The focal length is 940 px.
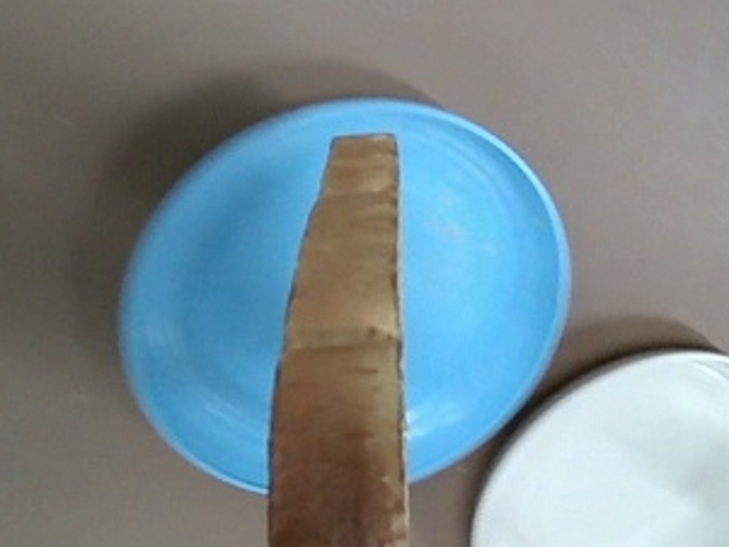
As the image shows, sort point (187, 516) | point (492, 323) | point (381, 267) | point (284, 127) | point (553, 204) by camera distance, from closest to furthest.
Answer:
point (381, 267), point (284, 127), point (553, 204), point (492, 323), point (187, 516)

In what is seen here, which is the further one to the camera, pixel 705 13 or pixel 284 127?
pixel 705 13

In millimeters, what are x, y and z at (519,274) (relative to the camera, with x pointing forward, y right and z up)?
(423, 70, -1)

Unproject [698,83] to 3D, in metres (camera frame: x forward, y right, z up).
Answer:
(0.433, 0.156, 0.088)

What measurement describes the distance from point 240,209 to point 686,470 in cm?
30.4

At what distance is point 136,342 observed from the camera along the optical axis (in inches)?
15.38

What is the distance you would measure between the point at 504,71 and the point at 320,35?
0.271 feet

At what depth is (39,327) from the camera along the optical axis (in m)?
0.41

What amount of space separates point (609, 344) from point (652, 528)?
0.413ft

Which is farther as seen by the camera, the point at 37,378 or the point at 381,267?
the point at 37,378

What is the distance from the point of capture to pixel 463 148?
391mm

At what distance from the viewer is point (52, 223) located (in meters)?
0.39

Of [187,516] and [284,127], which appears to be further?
[187,516]

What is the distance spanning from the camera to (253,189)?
1.272 feet

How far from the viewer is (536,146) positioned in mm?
427

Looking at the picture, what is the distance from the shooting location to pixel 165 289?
0.39 m

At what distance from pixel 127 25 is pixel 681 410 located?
1.123 ft

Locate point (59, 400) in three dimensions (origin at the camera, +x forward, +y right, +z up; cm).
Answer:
(43.1, -13.8, -5.8)

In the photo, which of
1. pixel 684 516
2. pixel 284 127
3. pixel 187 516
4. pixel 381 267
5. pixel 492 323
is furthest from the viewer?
pixel 684 516

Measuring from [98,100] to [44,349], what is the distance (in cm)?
11.6

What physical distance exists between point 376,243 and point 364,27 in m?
0.24

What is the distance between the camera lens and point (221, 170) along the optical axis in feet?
1.24

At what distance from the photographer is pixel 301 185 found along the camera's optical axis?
39.3cm
